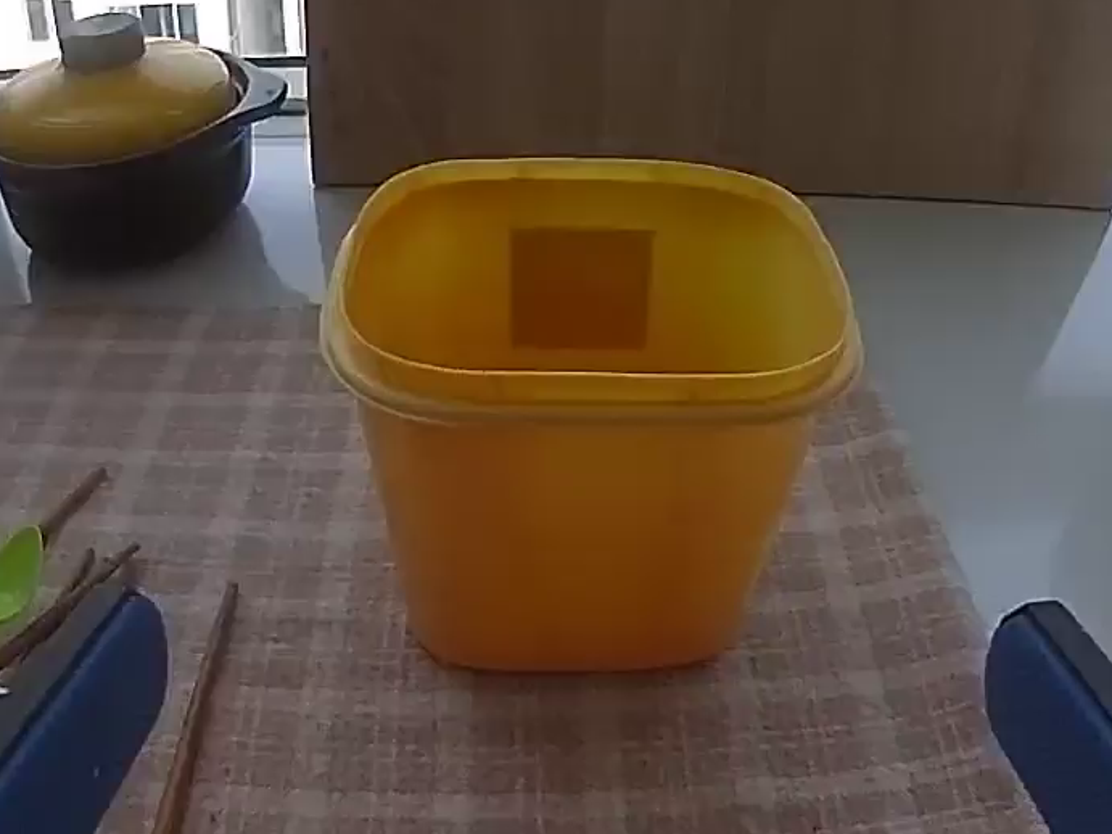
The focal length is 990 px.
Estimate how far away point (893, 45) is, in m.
0.576
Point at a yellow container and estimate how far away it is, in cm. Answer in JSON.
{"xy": [609, 504], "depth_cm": 26.3}
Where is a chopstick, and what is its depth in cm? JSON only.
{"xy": [189, 736], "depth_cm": 29.2}
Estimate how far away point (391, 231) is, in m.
0.311
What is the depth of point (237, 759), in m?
0.290
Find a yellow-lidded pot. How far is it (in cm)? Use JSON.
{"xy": [118, 89], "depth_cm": 48.1}
